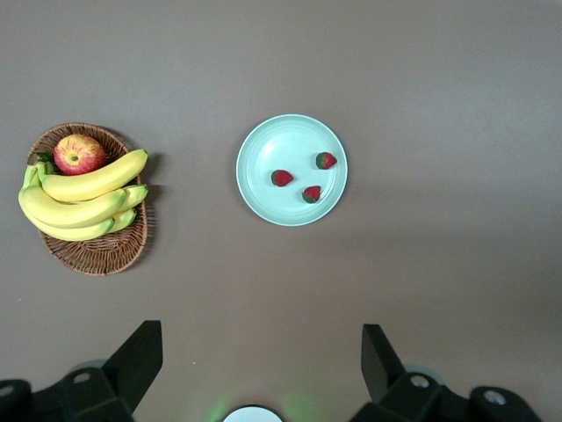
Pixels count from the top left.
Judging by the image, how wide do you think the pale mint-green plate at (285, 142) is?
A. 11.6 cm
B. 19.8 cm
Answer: B
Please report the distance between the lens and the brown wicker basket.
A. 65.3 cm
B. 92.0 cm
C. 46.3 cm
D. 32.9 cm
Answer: A
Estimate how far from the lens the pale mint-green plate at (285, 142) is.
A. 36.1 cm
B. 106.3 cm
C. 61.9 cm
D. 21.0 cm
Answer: C
